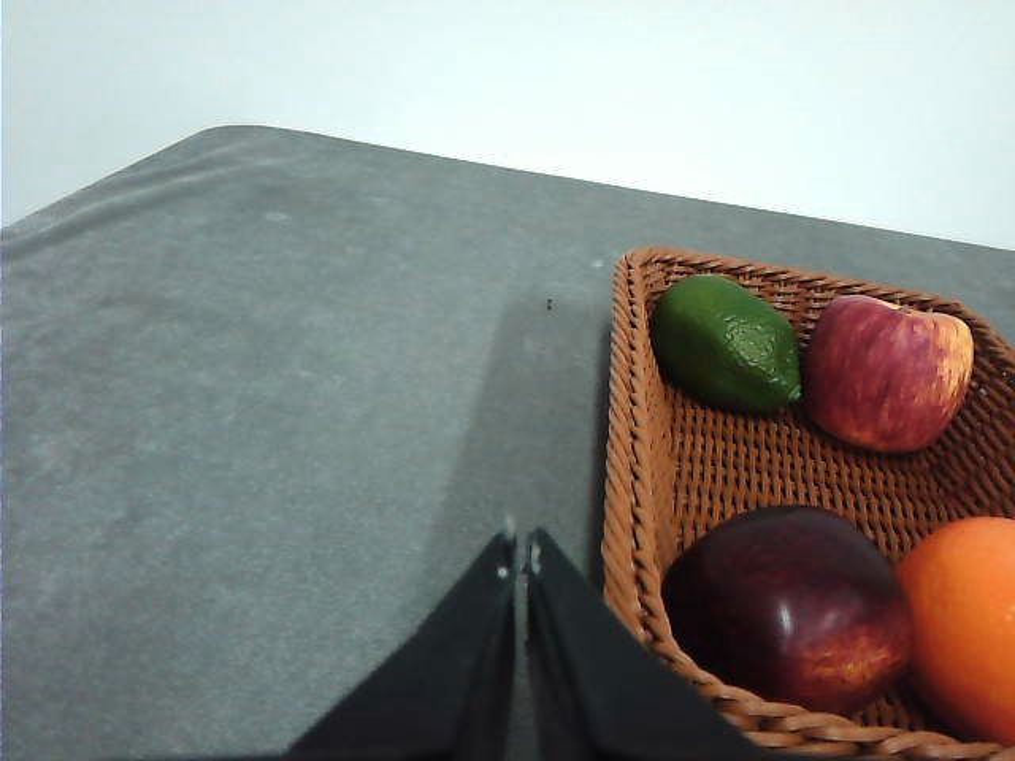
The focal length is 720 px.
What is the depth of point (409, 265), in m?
0.492
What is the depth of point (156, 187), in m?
0.547
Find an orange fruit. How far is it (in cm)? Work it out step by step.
Pixel: (968, 625)
Opposite edges: (957, 522), (957, 726)
Size in the image = 726 - 522 = 204 px
Actual size ≈ 6.2 cm
Distance from the camera = focal length * actual size / size in the image = 720 * 6.2 / 204 = 21.9 cm
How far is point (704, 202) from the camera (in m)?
0.711
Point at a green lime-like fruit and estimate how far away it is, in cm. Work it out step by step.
Pixel: (727, 343)
Opposite edges: (657, 301), (800, 396)
Size in the image = sqrt((800 - 657)^2 + (396 - 301)^2) = 172 px
Actual size ≈ 8.3 cm
Distance from the camera = focal length * actual size / size in the image = 720 * 8.3 / 172 = 34.7 cm
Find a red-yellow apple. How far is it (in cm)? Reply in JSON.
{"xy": [885, 371], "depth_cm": 31.9}
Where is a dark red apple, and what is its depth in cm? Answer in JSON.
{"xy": [787, 603], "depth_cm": 19.4}
